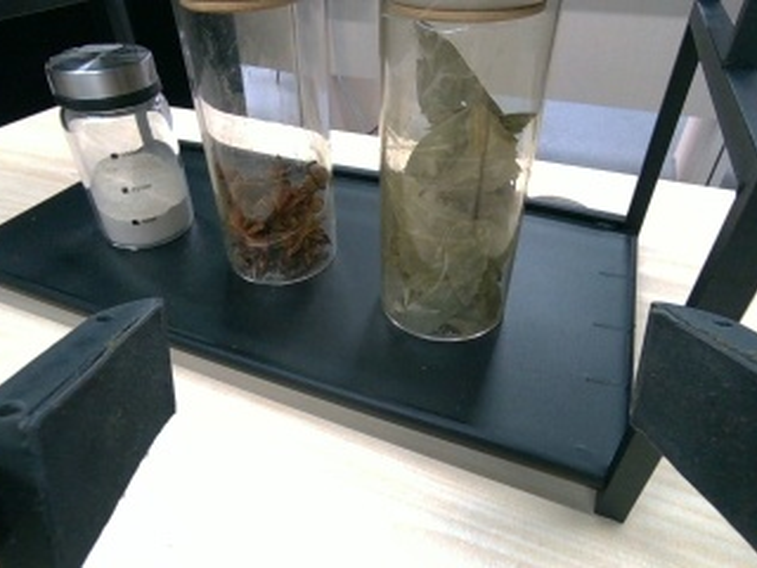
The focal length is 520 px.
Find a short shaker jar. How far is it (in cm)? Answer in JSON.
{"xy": [102, 76], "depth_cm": 25.9}
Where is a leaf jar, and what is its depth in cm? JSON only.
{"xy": [464, 50], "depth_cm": 17.0}
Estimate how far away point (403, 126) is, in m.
0.195
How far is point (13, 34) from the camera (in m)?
1.035
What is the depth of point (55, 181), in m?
0.426
